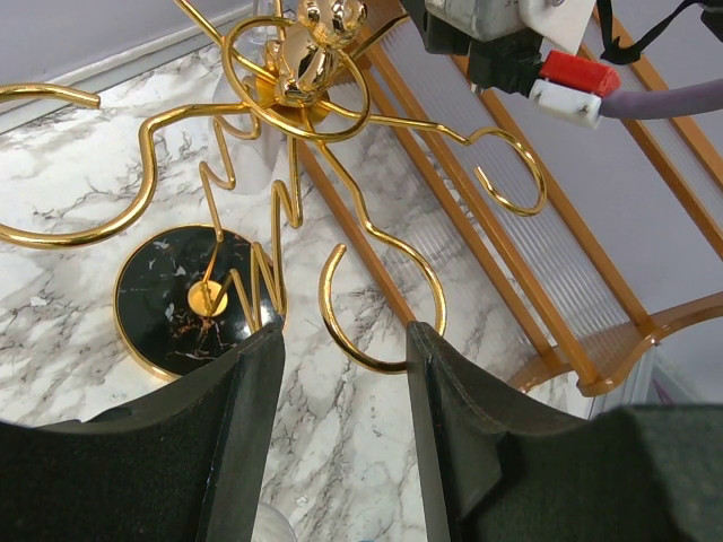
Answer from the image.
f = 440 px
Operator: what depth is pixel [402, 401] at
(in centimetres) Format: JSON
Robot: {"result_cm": 48.4}
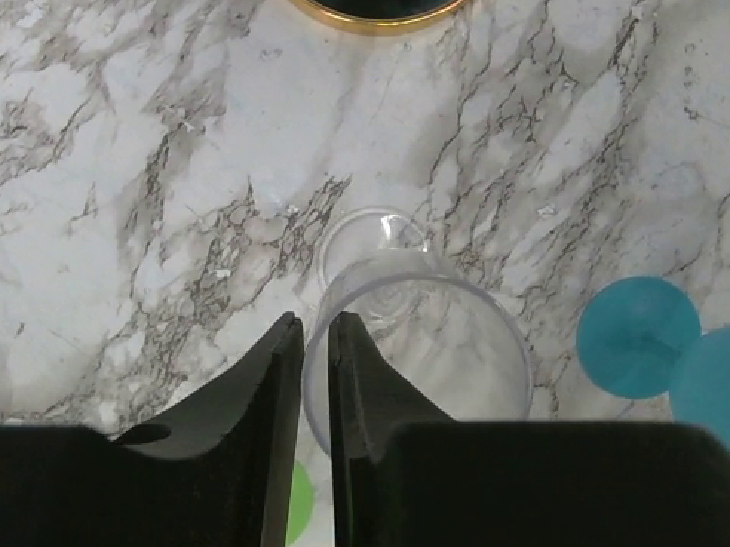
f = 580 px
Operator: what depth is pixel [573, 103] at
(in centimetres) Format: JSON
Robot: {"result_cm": 33.2}
